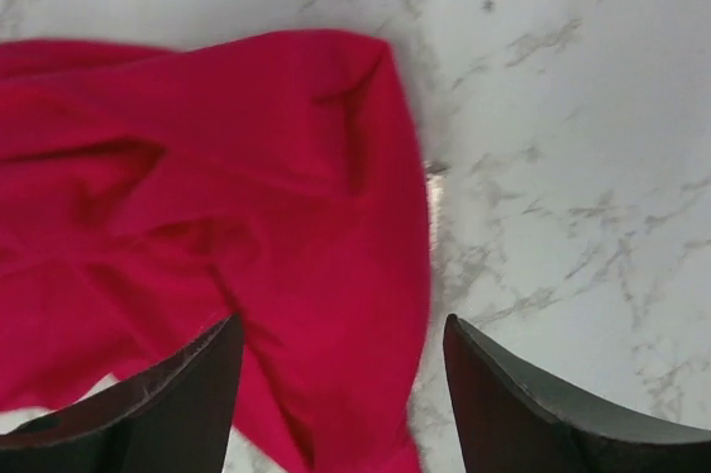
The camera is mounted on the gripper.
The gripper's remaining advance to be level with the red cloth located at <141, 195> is 3.7 inches.
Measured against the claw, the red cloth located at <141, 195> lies left.
